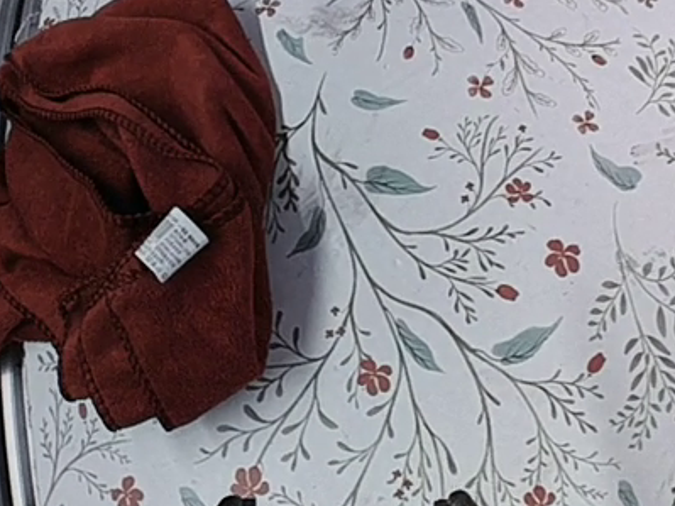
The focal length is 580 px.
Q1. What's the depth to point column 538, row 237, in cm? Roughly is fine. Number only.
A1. 24

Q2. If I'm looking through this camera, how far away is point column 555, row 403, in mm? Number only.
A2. 221

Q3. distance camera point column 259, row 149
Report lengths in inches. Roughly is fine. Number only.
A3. 10

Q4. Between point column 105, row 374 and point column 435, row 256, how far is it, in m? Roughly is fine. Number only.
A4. 0.15

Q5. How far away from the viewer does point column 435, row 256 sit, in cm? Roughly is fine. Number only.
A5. 25

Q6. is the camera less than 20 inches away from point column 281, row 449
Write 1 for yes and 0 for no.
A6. 1

